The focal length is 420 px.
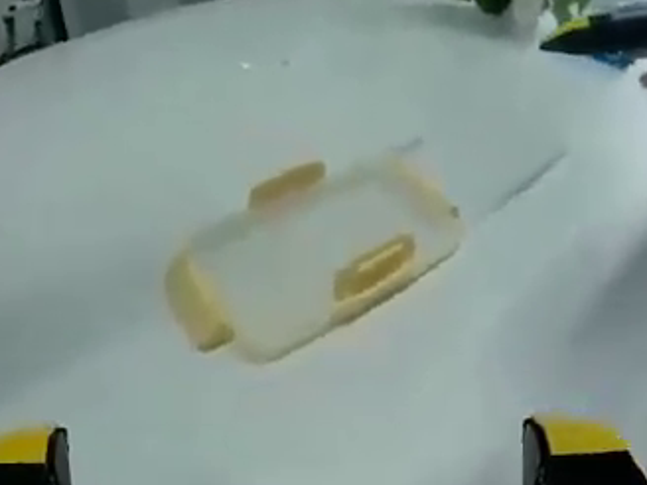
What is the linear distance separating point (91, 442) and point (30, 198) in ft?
0.850

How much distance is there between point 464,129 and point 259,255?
271 millimetres

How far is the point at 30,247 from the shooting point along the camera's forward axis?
274 mm

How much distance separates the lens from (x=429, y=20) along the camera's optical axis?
779mm

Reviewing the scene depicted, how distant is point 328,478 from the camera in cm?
17.3

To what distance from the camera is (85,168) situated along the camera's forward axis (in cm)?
35.4

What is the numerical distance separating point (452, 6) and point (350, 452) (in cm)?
109.1

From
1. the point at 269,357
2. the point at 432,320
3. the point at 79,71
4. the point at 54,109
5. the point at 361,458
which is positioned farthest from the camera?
the point at 79,71

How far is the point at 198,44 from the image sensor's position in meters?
0.633

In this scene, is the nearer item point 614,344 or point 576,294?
point 614,344

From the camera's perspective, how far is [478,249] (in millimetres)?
284

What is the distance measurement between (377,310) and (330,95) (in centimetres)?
30.3

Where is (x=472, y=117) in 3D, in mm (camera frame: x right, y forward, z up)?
(169, 436, 139)

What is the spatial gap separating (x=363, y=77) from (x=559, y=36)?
28.6cm

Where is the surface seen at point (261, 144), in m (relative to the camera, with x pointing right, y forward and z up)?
(-0.057, 0.379, 0.091)

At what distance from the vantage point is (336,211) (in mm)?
306

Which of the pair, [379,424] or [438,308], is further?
[438,308]

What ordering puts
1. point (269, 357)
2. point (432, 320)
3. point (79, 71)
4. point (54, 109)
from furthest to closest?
point (79, 71) → point (54, 109) → point (432, 320) → point (269, 357)

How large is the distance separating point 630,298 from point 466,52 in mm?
520

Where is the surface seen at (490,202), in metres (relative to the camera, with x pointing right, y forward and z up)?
(0.138, 0.325, 0.033)

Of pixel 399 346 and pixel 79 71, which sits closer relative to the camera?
pixel 399 346

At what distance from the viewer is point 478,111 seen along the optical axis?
448 millimetres

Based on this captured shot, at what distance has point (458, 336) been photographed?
0.760 feet
